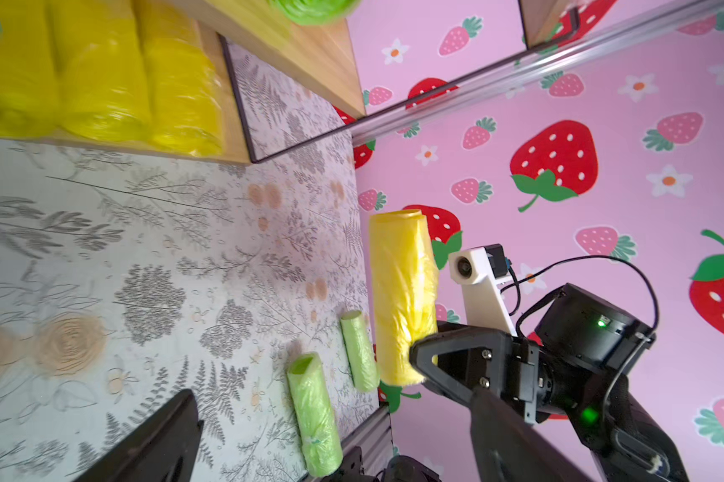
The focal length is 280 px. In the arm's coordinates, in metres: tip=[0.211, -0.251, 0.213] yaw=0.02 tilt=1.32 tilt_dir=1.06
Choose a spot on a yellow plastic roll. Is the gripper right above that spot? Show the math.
Yellow plastic roll: at (401, 255)
Going straight down, the gripper lands at: (49, 405)
Error right in the picture: about 0.097 m
Error up in the picture: about 0.093 m
Picture right, in the arm's axes = (cos(yaw), sin(yaw)) = (cos(0.02), sin(0.02)) = (1.000, 0.020)
Picture up, in the arm's axes = (-sin(yaw), cos(yaw)) = (-0.020, 1.000)
Move = error right * picture right + error up * picture up = 0.097 * (1.000, 0.020) + 0.093 * (-0.020, 1.000) = (0.095, 0.095) m
Target = tip + move = (0.211, -0.251) + (0.095, 0.095) = (0.306, -0.156) m
Length of the move = sqrt(0.095^2 + 0.095^2) = 0.134 m
Lined up (within 0.02 m)? 0.134 >= 0.02, so no
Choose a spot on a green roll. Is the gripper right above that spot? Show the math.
Green roll: at (322, 453)
Going straight down, the gripper lands at: (49, 405)
Error right in the picture: about 0.288 m
Error up in the picture: about -0.047 m
Picture right, in the arm's axes = (cos(yaw), sin(yaw)) = (cos(0.02), sin(0.02)) = (1.000, 0.020)
Picture up, in the arm's axes = (-sin(yaw), cos(yaw)) = (-0.020, 1.000)
Move = error right * picture right + error up * picture up = 0.288 * (1.000, 0.020) + (-0.047) * (-0.020, 1.000) = (0.289, -0.041) m
Target = tip + move = (0.211, -0.251) + (0.289, -0.041) = (0.500, -0.292) m
Length of the move = sqrt(0.289^2 + (-0.041)^2) = 0.292 m
Lined up (within 0.02 m)? 0.292 >= 0.02, so no
